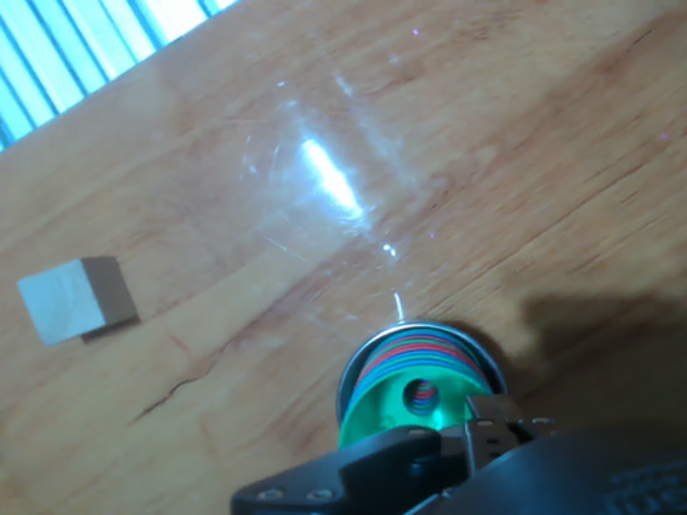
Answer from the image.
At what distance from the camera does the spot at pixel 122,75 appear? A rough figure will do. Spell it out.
Forty-nine centimetres
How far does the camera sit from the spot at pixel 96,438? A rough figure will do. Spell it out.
Fifty centimetres
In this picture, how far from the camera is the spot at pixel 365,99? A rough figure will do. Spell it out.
Forty-seven centimetres
